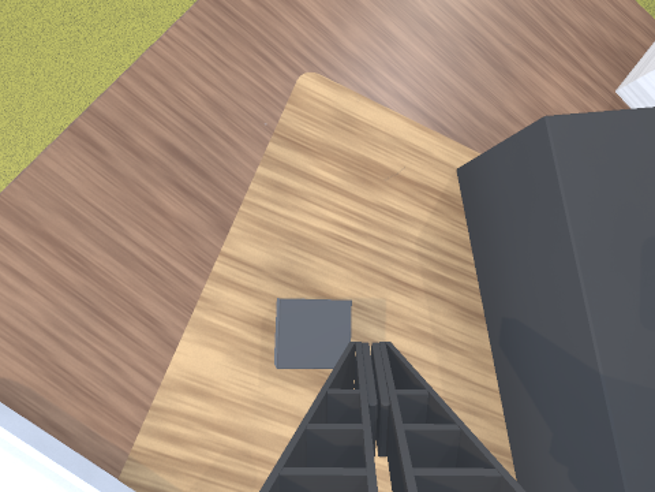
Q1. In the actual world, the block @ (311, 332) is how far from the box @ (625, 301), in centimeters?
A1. 12.4 cm.

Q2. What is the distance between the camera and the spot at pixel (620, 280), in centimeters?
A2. 15.6 cm.

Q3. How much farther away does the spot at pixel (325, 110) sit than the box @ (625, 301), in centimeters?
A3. 6.1 cm.

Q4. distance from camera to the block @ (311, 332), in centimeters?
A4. 18.4 cm.

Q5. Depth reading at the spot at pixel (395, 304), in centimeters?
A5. 21.2 cm.

